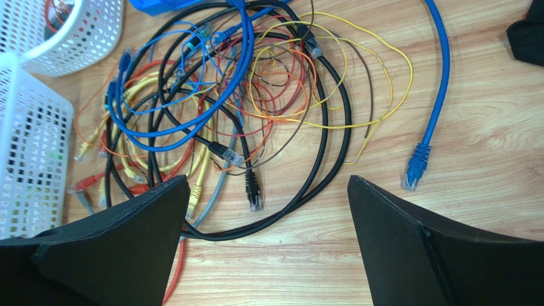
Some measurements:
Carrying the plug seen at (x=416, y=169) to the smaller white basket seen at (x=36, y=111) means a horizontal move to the left in the frame.
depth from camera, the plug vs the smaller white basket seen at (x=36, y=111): closer
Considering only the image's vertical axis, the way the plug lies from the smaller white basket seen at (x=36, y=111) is down.
